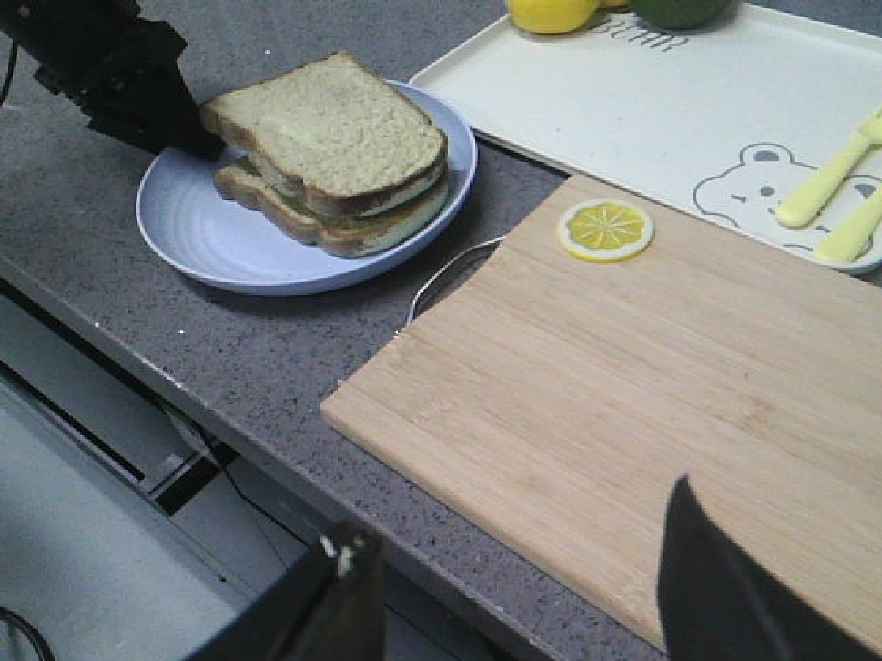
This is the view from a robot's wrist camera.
Query: For the gripper to distance itself from the yellow lemon at <605, 229>, does it need to move left or right?
Result: left
Query: right or left: where does the yellow lemon at <605, 229> have to go to get to the bread at <332, 134>?
Result: left
Query: Picture the gripper moving 30 centimetres forward the way it points: would its fingertips end up short of the bread at <332, 134>?
Result: yes
